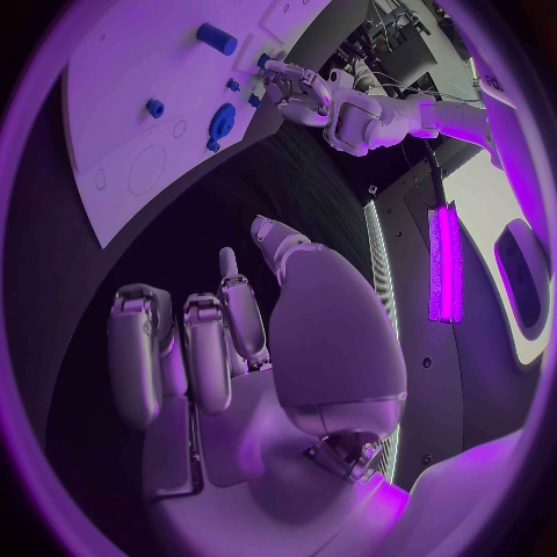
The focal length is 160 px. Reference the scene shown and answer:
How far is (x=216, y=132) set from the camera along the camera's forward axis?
221 millimetres

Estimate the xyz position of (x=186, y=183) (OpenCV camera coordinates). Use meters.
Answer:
(-0.193, -0.166, 0.286)

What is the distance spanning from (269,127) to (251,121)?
22.0 cm

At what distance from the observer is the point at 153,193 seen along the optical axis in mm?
186

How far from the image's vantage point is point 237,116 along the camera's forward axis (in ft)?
0.853

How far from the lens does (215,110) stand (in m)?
0.188

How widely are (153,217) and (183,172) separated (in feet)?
0.303

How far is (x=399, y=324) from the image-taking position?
1.114 m

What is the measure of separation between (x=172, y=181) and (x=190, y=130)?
0.079 metres

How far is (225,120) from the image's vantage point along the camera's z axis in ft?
0.691

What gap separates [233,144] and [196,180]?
0.136 metres

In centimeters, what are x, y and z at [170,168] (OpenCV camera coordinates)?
(-16.3, -13.7, 18.9)

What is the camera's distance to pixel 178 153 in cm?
18.3

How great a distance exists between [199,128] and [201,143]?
0.119 ft

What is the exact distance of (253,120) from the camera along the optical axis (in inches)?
13.64

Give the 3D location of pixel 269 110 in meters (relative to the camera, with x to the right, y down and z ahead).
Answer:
(-0.015, -0.421, 0.383)

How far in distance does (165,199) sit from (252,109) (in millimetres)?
257

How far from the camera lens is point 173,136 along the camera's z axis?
15.0 cm
